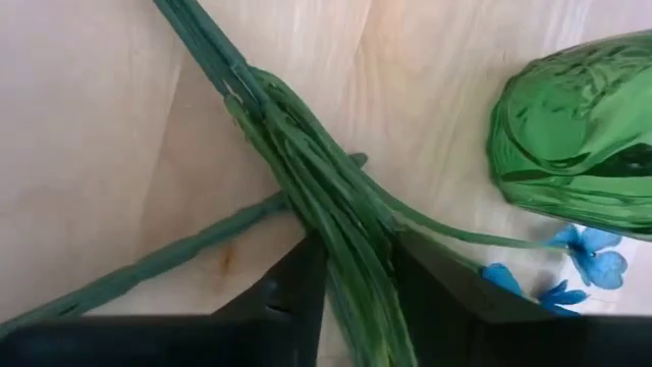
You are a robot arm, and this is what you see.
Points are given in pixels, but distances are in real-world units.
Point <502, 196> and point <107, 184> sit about 138 millimetres from each other.
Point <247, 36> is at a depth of 90 millimetres.
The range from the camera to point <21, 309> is 84 millimetres.
